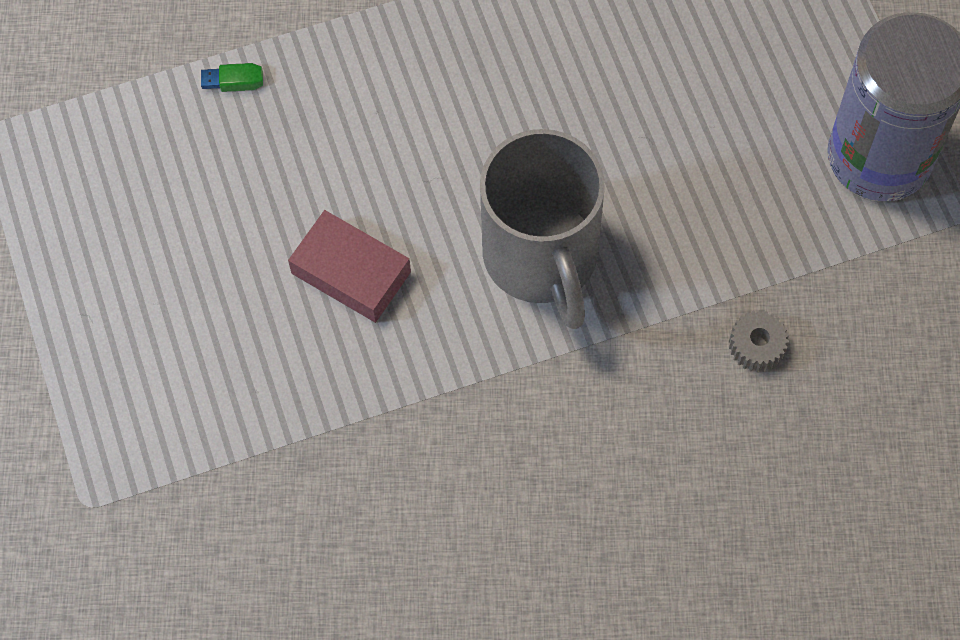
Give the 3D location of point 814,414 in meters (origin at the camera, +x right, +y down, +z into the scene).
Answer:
(0.198, 0.056, 1.156)

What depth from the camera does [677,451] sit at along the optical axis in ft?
3.770

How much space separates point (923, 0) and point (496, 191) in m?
0.320

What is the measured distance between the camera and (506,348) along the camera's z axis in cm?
117.5

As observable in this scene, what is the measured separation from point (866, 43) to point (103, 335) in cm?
48.3

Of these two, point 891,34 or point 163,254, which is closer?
point 891,34

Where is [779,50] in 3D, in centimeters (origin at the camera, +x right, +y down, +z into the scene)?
(19.2, -17.2, 124.9)

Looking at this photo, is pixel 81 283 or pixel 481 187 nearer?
pixel 481 187

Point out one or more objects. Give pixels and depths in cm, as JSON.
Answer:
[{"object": "plug", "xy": [233, 77], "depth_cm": 123.6}, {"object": "mug", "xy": [542, 203], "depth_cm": 120.6}]

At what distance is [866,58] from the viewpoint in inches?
43.57

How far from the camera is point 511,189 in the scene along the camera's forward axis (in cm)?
118.4

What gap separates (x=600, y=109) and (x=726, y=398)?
0.207 m

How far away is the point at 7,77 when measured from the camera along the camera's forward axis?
1.251 meters

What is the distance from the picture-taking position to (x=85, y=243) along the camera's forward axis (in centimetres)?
120.6

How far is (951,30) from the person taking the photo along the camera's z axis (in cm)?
111.3

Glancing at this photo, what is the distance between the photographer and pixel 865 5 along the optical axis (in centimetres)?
126.0

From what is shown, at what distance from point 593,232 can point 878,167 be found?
0.591ft
